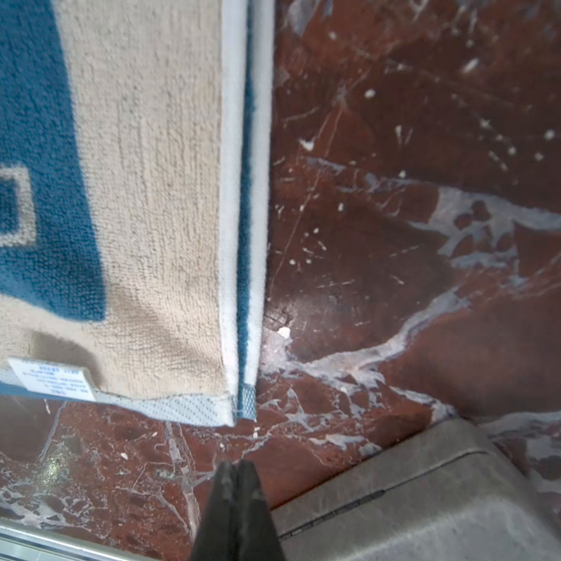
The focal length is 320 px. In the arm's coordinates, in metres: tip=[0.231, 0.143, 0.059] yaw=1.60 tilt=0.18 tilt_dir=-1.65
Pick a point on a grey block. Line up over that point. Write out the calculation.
Grey block: at (432, 498)
Spot straight below the gripper: (249, 366)
Gap right in the picture ≈ 0.072 m
Gap up in the picture ≈ -0.031 m
Picture right, in the arm's axes = (cos(yaw), sin(yaw)) = (cos(1.60), sin(1.60)) = (-0.029, 1.000)
Picture up, in the arm's axes = (-sin(yaw), cos(yaw)) = (-1.000, -0.029)
Move = gap right × picture right + gap up × picture up = 0.072 × (-0.029, 1.000) + (-0.031) × (-1.000, -0.029) = (0.029, 0.073) m
Goal = tip + move = (0.231, 0.143) + (0.029, 0.073) = (0.260, 0.216) m
Distance to move = √(0.029² + 0.073²) = 0.079 m
Lined up before the move (within 0.02 m)? 0.079 ≥ 0.02, so no
